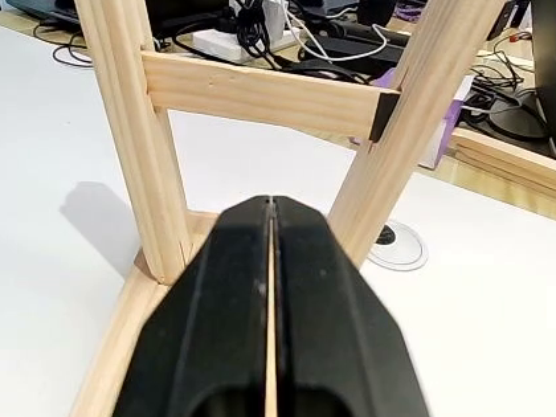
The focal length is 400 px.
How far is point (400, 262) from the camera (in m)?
0.30
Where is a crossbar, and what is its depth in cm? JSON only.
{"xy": [257, 95], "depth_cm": 17.6}
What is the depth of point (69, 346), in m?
0.21
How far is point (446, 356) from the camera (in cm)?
23.8
